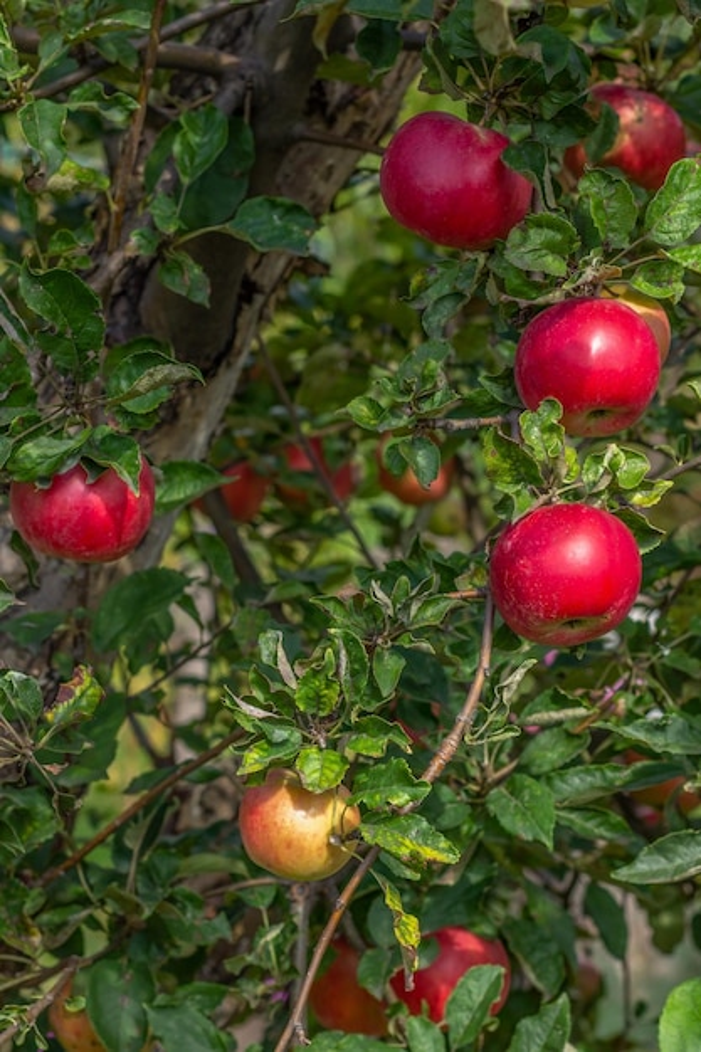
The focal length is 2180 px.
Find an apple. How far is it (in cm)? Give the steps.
Position in the image: (453, 182)
Edges: (389, 143), (518, 222)
Size in the image = √((518 − 389)² + (222 − 143)²) = 151 px
True size ≈ 7.7 cm
Distance = focal length × true size ÷ size in the image = 2180 × 7.7 ÷ 151 = 111.2 cm
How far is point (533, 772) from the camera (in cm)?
124.0
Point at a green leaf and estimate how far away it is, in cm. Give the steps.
Position in the image: (66, 318)
Edges: (44, 271), (93, 375)
Size in the image = √((93 − 44)² + (375 − 271)²) = 115 px
True size ≈ 5.8 cm
Distance = focal length × true size ÷ size in the image = 2180 × 5.8 ÷ 115 = 109.9 cm
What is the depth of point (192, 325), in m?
1.35
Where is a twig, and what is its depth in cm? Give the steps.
Position in the image: (375, 851)
Edges: (274, 1049), (490, 595)
Size in the image = √((490 − 274)² + (1049 − 595)²) = 503 px
True size ≈ 23.3 cm
Distance = focal length × true size ÷ size in the image = 2180 × 23.3 ÷ 503 = 101.0 cm
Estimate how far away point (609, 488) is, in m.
1.06
